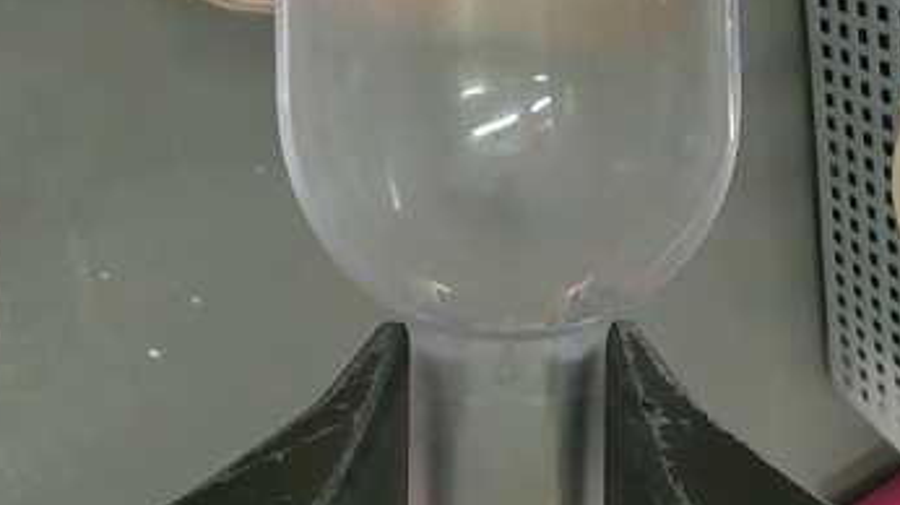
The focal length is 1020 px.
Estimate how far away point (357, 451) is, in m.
0.10
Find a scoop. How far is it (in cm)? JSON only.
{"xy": [508, 42], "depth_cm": 13.7}
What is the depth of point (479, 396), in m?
0.13
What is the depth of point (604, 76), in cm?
14.1
